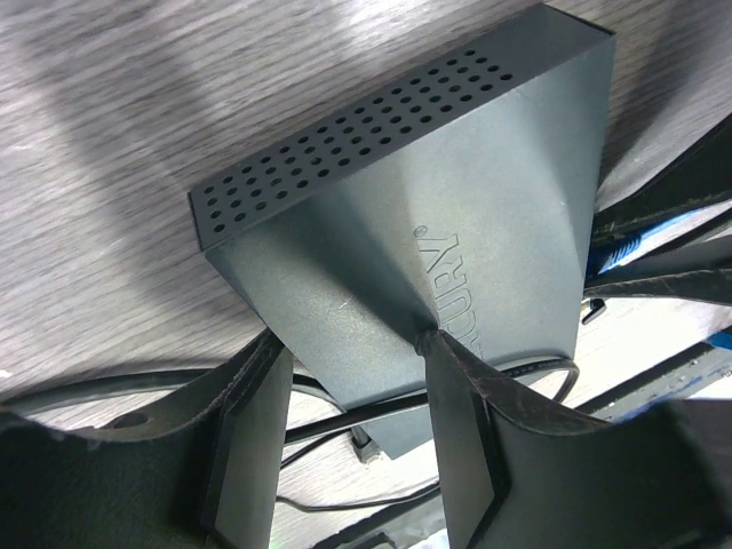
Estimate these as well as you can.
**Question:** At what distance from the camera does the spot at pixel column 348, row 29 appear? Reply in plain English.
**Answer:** Its depth is about 9.6 cm.

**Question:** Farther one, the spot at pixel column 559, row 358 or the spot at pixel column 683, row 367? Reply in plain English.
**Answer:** I'd go with the spot at pixel column 683, row 367.

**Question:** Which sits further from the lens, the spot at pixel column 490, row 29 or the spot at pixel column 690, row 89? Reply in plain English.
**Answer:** It would be the spot at pixel column 690, row 89.

